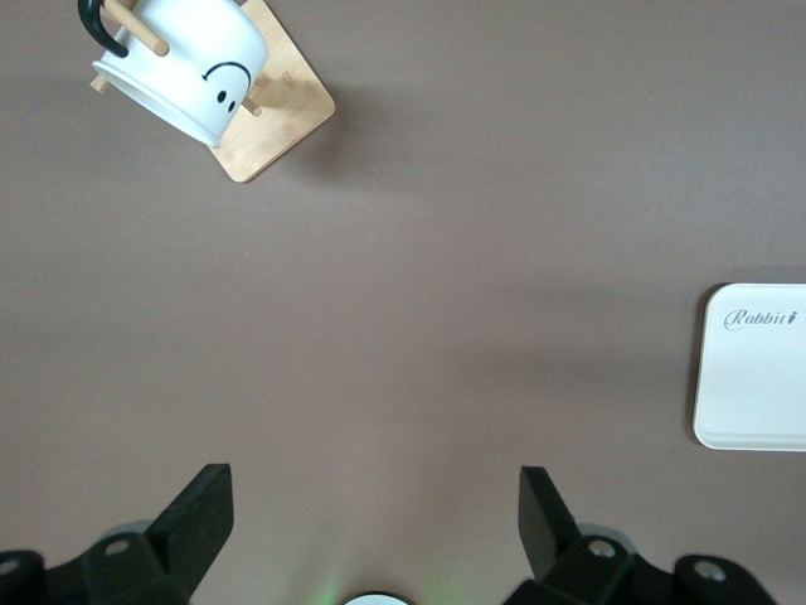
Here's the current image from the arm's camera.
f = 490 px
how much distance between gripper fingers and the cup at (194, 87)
0.293 m
